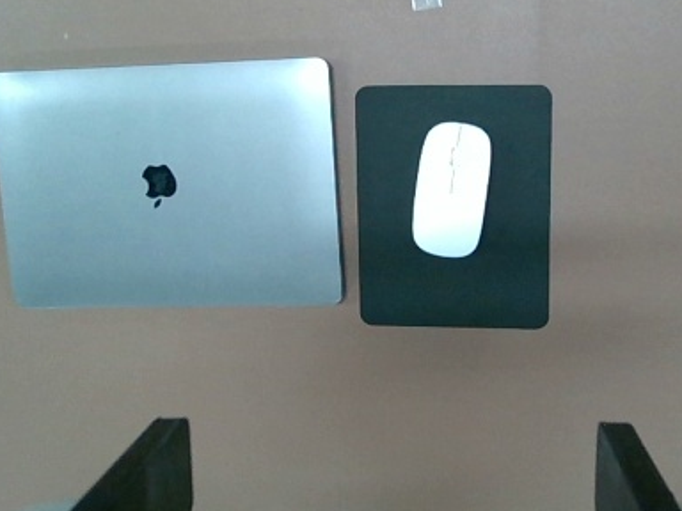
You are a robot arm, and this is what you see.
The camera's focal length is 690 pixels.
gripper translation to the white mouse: 2.0 cm to the right, 1.5 cm up, 40.6 cm forward
